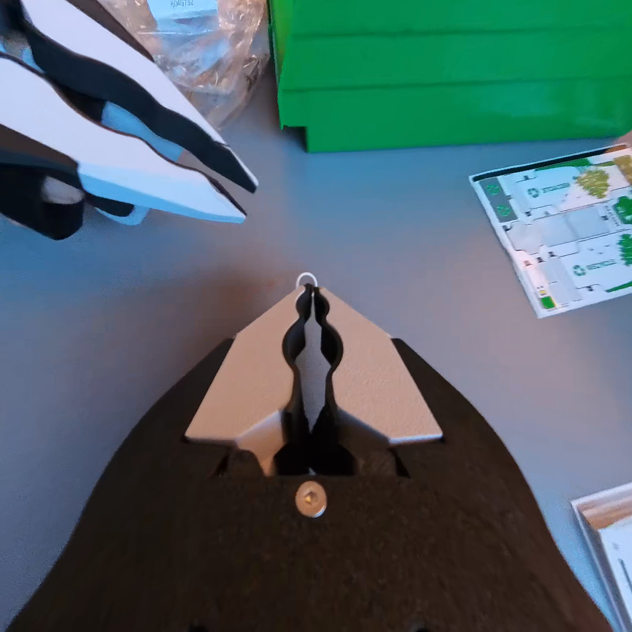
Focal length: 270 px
point 324,43 ↔ point 158,235 distance (centimetres): 15
foreground pick, point 0,91 vs point 324,43: point 0,91
viewer distance to point 143,91 (centimetres): 11
farther from viewpoint point 346,535 vs point 158,235: point 158,235
range to point 487,413 (centimetres): 16
viewer distance to point 40,550 (centimetres): 13
real distance point 0,91 to point 487,413 (centimetres): 26
